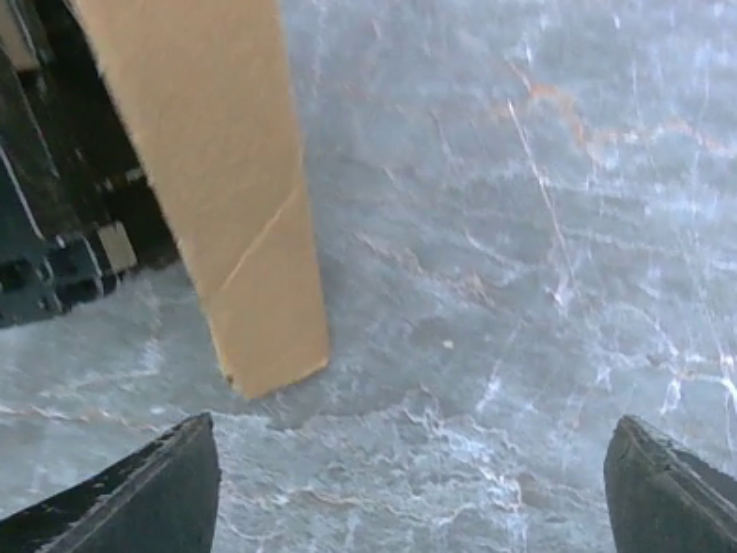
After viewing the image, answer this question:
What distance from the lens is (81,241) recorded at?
6.63 inches

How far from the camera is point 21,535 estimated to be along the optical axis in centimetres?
9.1

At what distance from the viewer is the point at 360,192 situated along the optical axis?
279 mm

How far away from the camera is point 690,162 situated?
27.7cm

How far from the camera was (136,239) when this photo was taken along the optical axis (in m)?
0.22

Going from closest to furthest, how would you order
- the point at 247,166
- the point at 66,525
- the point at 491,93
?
the point at 66,525 < the point at 247,166 < the point at 491,93

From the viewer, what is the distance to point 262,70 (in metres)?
0.16

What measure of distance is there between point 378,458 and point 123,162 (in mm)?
107

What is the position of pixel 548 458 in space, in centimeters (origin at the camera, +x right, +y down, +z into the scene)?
(5.2, 5.3, 23.1)

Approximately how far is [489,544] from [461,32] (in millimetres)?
189

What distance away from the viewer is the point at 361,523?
22.5cm

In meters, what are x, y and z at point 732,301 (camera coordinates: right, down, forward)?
(0.115, 0.008, 0.250)

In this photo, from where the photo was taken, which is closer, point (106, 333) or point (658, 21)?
point (106, 333)

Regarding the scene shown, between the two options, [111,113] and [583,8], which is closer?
[111,113]

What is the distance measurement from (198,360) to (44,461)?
53 millimetres

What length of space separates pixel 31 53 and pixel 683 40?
0.755ft

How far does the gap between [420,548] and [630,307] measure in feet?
0.33

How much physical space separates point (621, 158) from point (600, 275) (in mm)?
47

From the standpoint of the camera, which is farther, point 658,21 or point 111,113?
point 658,21

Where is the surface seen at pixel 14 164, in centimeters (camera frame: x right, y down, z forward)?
(-6.8, -2.1, 16.4)

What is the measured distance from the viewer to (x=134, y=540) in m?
0.10

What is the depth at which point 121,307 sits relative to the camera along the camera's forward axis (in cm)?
26.4

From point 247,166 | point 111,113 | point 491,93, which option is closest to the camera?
point 247,166
